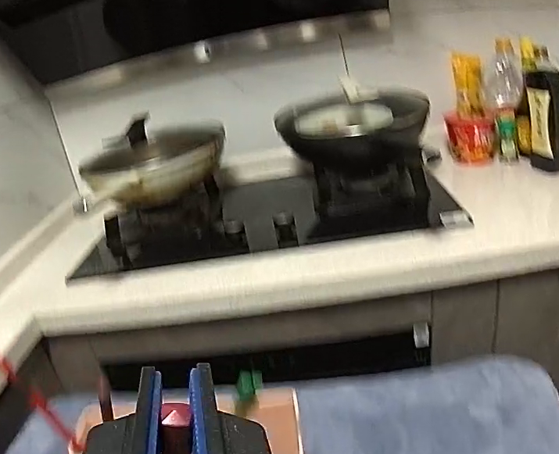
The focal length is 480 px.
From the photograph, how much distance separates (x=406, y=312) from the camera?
76.0 cm

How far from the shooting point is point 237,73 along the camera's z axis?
3.874 feet

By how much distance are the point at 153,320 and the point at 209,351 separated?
0.112 meters

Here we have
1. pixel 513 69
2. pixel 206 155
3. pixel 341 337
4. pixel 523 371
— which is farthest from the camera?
pixel 513 69

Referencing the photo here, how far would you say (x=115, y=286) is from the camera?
81.8 centimetres

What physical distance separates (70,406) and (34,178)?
0.686 m

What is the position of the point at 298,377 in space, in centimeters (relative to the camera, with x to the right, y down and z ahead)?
(3.8, 26.0, 82.0)

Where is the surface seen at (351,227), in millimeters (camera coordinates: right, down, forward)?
(130, -1, 866)

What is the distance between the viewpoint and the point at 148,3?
3.221ft

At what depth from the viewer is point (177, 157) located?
89.4cm

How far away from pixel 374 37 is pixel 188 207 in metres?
0.632

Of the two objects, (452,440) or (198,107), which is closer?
(452,440)

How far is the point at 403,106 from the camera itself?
935mm

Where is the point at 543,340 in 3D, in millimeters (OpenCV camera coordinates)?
(495, 191, 779)

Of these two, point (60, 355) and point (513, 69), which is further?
point (513, 69)

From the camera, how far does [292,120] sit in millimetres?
1001

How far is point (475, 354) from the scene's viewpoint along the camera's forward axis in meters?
0.793

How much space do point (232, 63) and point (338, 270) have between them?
0.674 meters

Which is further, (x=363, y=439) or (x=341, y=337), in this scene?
(x=341, y=337)

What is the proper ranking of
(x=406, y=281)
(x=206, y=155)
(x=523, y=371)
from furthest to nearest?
1. (x=206, y=155)
2. (x=406, y=281)
3. (x=523, y=371)

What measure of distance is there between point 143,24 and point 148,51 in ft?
0.252

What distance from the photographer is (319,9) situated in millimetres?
1040

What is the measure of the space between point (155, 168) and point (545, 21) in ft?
3.613
